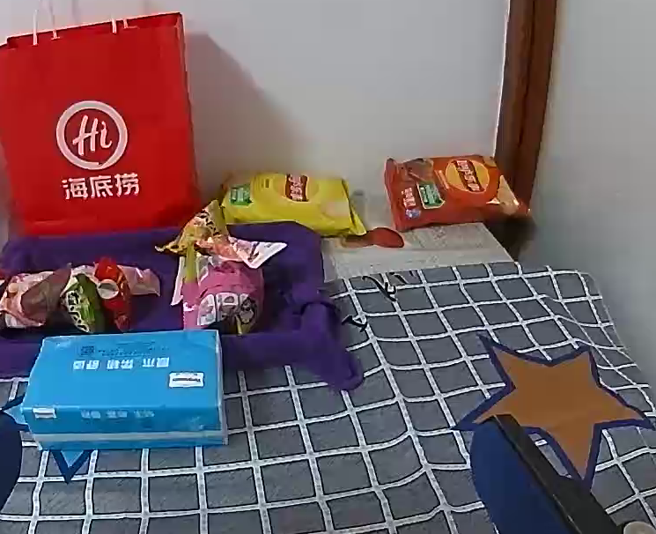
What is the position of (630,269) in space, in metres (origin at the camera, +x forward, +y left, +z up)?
(0.581, -0.366, -0.003)

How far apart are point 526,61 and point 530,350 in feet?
1.401

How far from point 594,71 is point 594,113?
5.3 cm

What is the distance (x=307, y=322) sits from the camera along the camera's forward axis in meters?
0.493

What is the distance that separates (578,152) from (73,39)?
63.5cm

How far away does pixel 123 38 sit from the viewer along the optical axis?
505 millimetres

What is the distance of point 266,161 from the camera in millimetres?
744

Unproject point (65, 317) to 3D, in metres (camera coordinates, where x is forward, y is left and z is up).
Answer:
(0.487, 0.255, -0.051)

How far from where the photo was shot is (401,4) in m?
0.665

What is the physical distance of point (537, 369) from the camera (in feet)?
1.601

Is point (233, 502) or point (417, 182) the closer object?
point (233, 502)

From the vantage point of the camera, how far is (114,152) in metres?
0.575

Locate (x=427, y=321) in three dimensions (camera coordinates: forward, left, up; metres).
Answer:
(0.545, -0.102, -0.054)

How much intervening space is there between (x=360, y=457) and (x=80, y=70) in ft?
1.558

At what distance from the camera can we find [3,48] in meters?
0.484

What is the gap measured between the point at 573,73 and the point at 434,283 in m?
0.352

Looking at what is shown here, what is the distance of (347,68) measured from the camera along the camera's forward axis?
2.295 feet

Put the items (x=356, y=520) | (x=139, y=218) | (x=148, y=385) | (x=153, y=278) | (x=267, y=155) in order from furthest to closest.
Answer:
1. (x=267, y=155)
2. (x=139, y=218)
3. (x=153, y=278)
4. (x=148, y=385)
5. (x=356, y=520)

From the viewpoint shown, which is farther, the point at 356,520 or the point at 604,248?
the point at 604,248

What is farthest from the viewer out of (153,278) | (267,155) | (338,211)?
(267,155)

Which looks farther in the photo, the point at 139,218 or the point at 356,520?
the point at 139,218

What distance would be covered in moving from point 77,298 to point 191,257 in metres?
0.118

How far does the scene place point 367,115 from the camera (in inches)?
29.20
